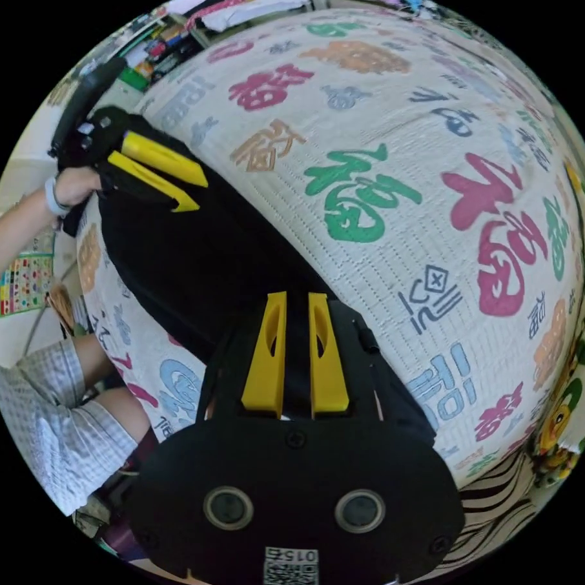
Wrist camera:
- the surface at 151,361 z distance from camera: 293 millimetres
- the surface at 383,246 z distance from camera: 183 millimetres
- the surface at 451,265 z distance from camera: 165 millimetres
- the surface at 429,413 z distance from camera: 189 millimetres
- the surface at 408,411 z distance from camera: 191 millimetres
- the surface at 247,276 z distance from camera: 217 millimetres
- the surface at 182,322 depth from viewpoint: 244 millimetres
